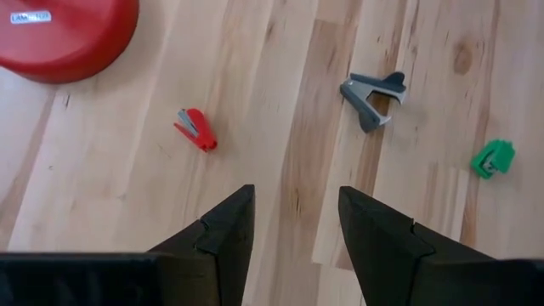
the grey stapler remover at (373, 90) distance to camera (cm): 24.9
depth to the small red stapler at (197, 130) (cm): 24.3
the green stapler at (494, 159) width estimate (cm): 2.9
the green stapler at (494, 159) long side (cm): 4.2
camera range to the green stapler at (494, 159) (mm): 241
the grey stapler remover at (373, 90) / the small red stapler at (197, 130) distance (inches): 6.4
